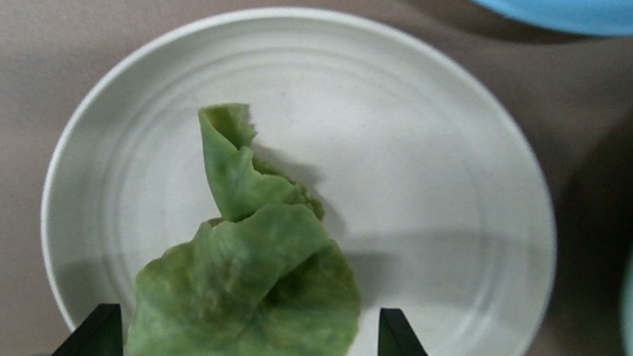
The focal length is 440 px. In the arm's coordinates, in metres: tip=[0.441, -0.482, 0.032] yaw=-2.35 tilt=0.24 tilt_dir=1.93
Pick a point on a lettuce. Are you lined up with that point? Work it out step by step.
Lettuce: at (252, 284)
Where the gripper would land: (254, 315)
Error right in the picture: about 0.001 m
Error up in the picture: about 0.015 m
Picture right, in the arm's axes = (cos(yaw), sin(yaw)) = (cos(-2.35), sin(-2.35)) = (-0.703, -0.711)
Picture up, in the arm's axes = (-sin(yaw), cos(yaw)) = (0.711, -0.703)
Move = error right * picture right + error up * picture up = 0.001 * (-0.703, -0.711) + 0.015 * (0.711, -0.703) = (0.010, -0.011) m
Target = tip + move = (0.441, -0.482) + (0.010, -0.011) = (0.451, -0.493) m
Length of the move = sqrt(0.010^2 + (-0.011)^2) = 0.015 m
Lined up (within 0.02 m)? 0.015 < 0.02, so yes
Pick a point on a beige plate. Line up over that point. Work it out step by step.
Beige plate: at (420, 181)
Where the gripper would land: (254, 315)
Error right in the picture: about 0.065 m
Error up in the picture: about 0.050 m
Picture right, in the arm's axes = (cos(yaw), sin(yaw)) = (cos(-2.35), sin(-2.35)) = (-0.703, -0.711)
Picture up, in the arm's axes = (-sin(yaw), cos(yaw)) = (0.711, -0.703)
Move = error right * picture right + error up * picture up = 0.065 * (-0.703, -0.711) + 0.050 * (0.711, -0.703) = (-0.010, -0.081) m
Target = tip + move = (0.441, -0.482) + (-0.010, -0.081) = (0.431, -0.563) m
Length of the move = sqrt((-0.010)^2 + (-0.081)^2) = 0.082 m
Lined up to begin with (within 0.02 m)? 0.082 >= 0.02, so no
